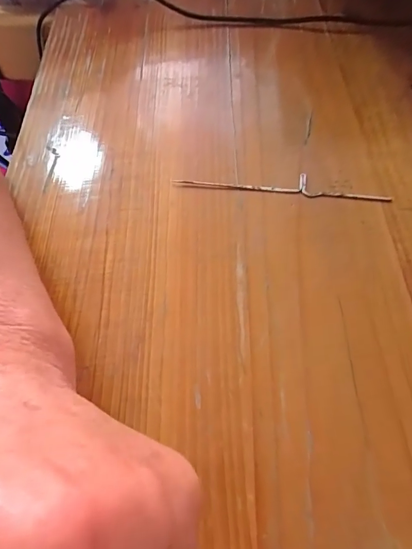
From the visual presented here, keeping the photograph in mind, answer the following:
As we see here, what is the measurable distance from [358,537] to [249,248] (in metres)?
0.130

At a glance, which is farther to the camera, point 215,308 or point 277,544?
point 215,308

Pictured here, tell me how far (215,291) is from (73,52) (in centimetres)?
23.3

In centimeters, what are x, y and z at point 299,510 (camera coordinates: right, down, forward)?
(3.6, 8.9, 14.4)

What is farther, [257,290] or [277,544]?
[257,290]

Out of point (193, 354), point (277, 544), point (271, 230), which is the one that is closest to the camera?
point (277, 544)

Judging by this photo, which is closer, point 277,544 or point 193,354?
point 277,544

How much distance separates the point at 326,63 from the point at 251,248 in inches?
7.39

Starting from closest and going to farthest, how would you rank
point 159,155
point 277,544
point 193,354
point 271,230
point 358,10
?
point 277,544 → point 193,354 → point 271,230 → point 159,155 → point 358,10

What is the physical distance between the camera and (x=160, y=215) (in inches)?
8.49

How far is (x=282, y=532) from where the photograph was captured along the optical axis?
0.461 feet

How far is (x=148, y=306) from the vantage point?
7.30 inches

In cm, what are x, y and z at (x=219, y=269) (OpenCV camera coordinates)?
(0.7, -0.3, 19.6)

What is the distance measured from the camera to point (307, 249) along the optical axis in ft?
0.644

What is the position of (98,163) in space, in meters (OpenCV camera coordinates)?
(-0.067, -0.069, 0.237)

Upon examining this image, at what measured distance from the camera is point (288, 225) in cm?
20.5

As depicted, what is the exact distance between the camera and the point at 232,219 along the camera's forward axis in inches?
8.31

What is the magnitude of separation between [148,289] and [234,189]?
0.079m

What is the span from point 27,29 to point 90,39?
125mm

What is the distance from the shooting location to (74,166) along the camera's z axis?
0.777ft

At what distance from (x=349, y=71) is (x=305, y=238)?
0.170 metres

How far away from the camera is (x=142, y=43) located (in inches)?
11.67

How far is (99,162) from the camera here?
0.237 metres
